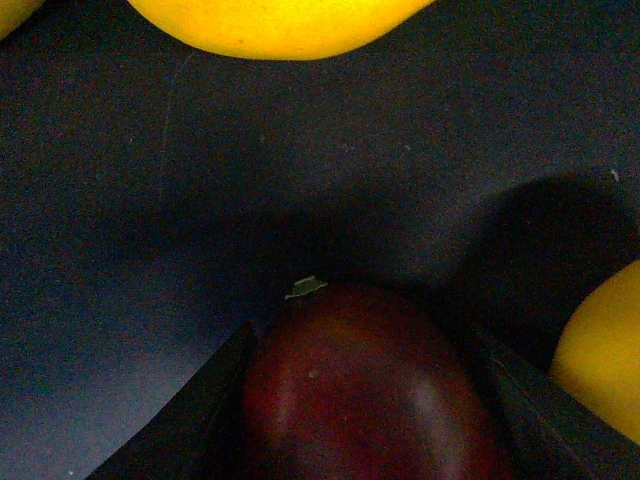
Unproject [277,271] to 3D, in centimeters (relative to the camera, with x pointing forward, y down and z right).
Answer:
(11.0, 0.7, -1.2)

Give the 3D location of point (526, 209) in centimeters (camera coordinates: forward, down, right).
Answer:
(10.7, -1.0, 5.6)

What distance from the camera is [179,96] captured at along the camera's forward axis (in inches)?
4.36

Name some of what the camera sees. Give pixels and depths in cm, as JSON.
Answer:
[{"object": "yellow-orange oblong mango", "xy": [599, 360], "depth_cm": 7.6}, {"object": "smooth dark red fruit", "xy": [370, 410], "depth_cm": 6.7}]

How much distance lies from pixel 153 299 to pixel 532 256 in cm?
10.5

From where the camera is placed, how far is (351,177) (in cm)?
10.9

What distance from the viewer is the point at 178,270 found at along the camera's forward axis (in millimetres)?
111

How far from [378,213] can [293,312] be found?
38 millimetres

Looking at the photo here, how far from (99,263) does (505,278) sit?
11.3 cm

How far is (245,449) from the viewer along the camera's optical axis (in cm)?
7.1

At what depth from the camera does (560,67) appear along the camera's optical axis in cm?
10.7

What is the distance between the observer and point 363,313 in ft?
0.264

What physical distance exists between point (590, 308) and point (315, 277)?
0.212 ft

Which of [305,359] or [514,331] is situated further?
[514,331]

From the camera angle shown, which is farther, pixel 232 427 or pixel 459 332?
pixel 459 332

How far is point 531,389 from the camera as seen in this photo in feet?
0.250

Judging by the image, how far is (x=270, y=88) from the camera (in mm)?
109
